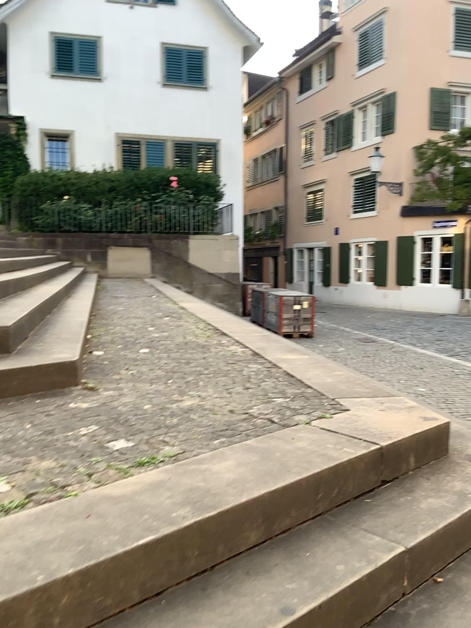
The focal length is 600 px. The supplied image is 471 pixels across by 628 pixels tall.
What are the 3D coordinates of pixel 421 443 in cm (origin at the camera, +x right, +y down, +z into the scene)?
(71, 50, 230)

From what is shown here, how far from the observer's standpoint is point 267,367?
11.1ft

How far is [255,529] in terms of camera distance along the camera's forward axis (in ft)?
5.56

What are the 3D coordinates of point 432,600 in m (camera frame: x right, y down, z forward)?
(0.55, 0.80, 1.68)

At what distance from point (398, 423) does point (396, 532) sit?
2.15 ft

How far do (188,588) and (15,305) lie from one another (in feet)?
7.60

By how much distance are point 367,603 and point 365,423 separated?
84cm

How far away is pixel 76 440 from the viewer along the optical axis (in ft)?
7.04

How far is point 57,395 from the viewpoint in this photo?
107 inches

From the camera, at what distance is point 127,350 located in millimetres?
3807

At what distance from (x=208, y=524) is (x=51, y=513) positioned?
1.30 feet

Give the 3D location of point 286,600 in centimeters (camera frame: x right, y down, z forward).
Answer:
(12, 67, 140)

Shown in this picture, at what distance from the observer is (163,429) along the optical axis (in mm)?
2296

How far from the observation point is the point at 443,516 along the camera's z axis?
1.86 metres

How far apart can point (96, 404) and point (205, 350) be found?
4.41 feet

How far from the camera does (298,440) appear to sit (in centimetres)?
212

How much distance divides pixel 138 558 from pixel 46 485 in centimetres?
45

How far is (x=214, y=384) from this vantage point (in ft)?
9.76
